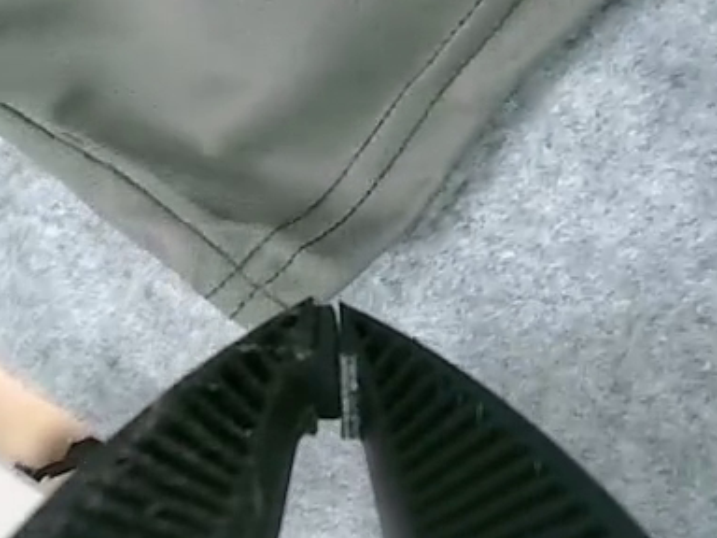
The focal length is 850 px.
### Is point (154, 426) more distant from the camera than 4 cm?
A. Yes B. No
A

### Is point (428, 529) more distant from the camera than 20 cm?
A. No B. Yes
A

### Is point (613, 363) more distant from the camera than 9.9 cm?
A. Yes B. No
A

